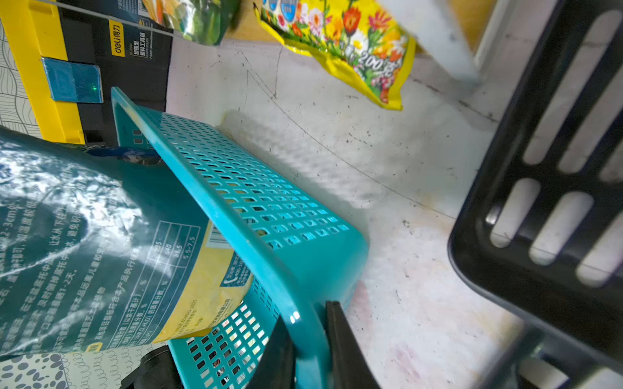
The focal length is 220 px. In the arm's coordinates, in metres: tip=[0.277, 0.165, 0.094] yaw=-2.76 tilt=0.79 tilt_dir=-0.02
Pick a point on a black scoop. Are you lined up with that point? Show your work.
Black scoop: at (556, 201)
Spot straight below the gripper: (335, 294)
Offset right in the image ≈ 0.073 m
Offset up in the image ≈ 0.045 m
Image right, in the arm's axes = (cos(yaw), sin(yaw)) = (cos(-2.76), sin(-2.76)) = (-0.928, -0.372)
Image up, in the arm's axes = (-sin(yaw), cos(yaw)) = (0.372, -0.928)
Move = offset right · image right + offset up · image up = 0.073 · (-0.928, -0.372) + 0.045 · (0.372, -0.928) = (-0.051, -0.069) m
Goal = tip + move = (0.277, 0.165) + (-0.051, -0.069) = (0.226, 0.096) m
Distance to move = √((-0.051)² + (-0.069)²) = 0.086 m
Lined up (within 0.02 m)? 0.086 ≥ 0.02, so no
